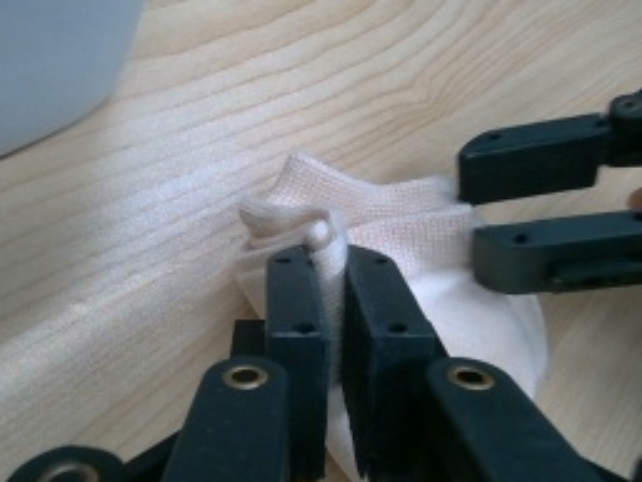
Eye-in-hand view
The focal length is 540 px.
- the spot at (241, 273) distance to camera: 126 mm.
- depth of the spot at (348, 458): 108 mm.
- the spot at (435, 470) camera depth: 71 mm.
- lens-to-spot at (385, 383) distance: 77 mm.
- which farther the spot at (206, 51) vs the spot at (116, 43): The spot at (206, 51).
